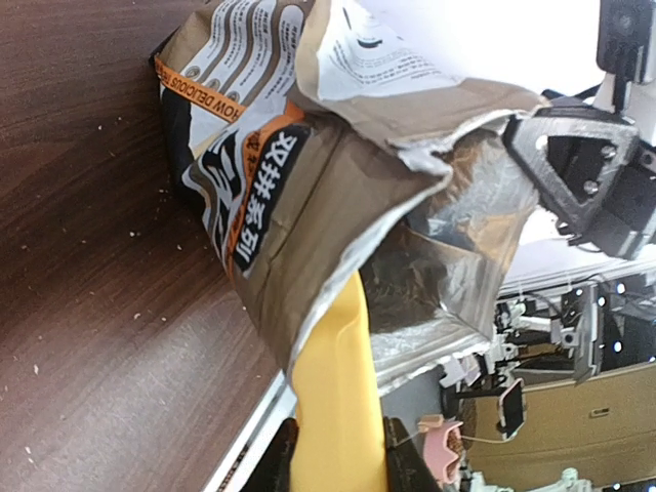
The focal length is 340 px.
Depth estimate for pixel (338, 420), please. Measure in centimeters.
It's about 8 cm away.
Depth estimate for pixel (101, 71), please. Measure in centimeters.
It's about 22 cm away.
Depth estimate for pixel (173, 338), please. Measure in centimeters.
It's about 24 cm away.
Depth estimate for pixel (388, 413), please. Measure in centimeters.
It's about 50 cm away.
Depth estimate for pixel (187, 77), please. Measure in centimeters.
It's about 21 cm away.
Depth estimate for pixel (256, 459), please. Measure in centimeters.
It's about 27 cm away.
